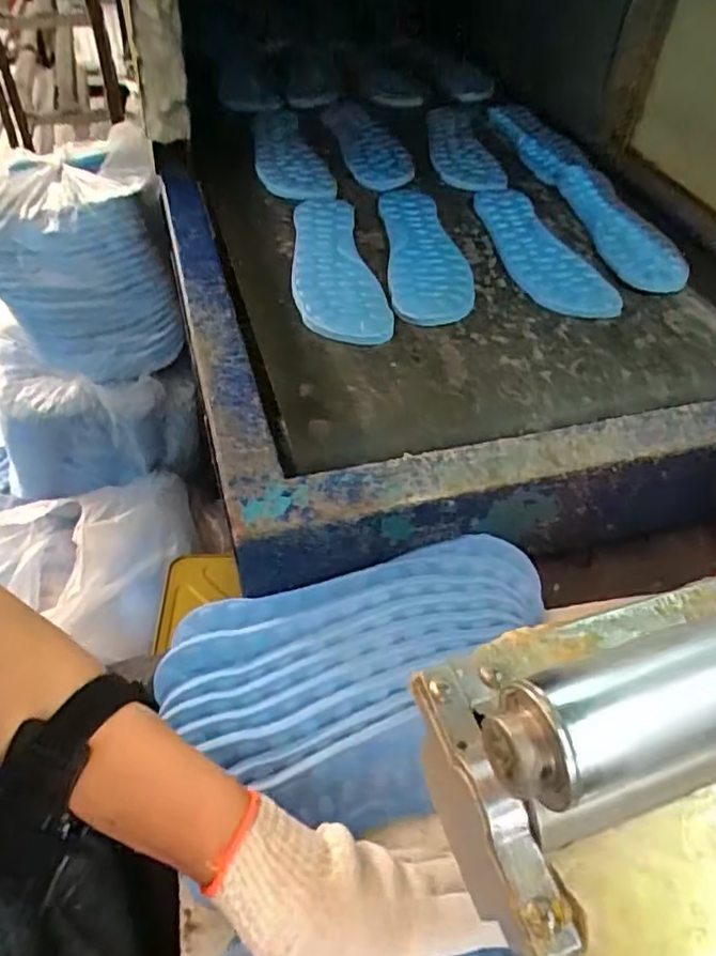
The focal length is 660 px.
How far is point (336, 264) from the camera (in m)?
0.643
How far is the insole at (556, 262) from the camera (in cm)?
71.6
